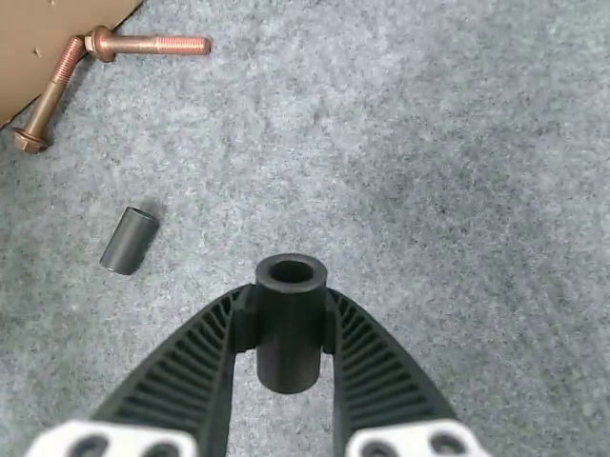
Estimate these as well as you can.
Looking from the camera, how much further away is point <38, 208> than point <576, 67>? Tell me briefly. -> The depth gap between point <576, 67> and the farther point <38, 208> is 6.7 cm.
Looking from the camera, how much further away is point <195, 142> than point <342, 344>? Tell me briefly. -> The depth gap between point <342, 344> and the farther point <195, 142> is 13.8 cm.
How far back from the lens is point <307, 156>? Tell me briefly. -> The z-distance from the camera to point <307, 156> is 22.6 cm.
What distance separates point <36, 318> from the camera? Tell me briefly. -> Relative to the camera, point <36, 318> sits at a depth of 25.7 cm.
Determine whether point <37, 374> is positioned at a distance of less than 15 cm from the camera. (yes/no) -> No.
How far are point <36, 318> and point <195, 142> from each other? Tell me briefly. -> The estimated distance from point <195, 142> to point <36, 318> is 14.3 cm.
